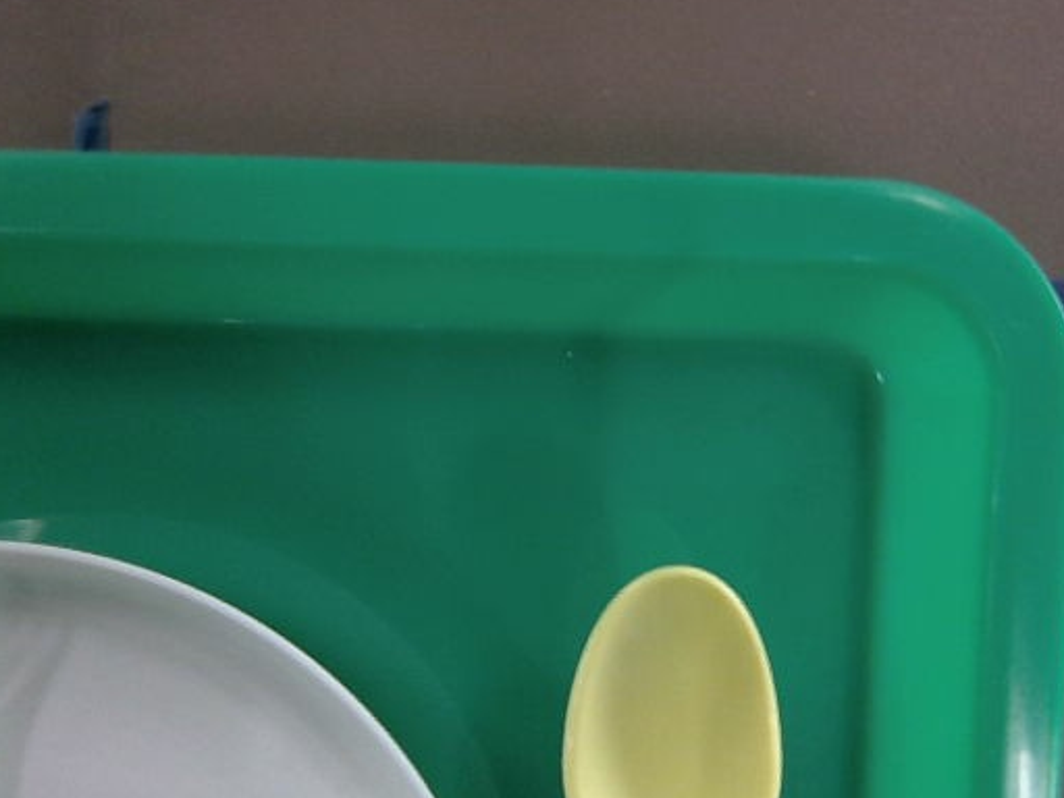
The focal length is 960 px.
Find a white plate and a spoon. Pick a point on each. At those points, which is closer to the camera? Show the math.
White plate: pixel (194, 792), depth ~ 18.1 cm
Spoon: pixel (674, 742), depth ~ 15.0 cm
Compare the depths: 15.0 < 18.1
Closer: spoon
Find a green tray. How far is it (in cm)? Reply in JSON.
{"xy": [402, 408], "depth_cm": 18.6}
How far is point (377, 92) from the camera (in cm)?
18.6
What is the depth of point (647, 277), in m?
0.166
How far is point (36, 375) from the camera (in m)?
0.184
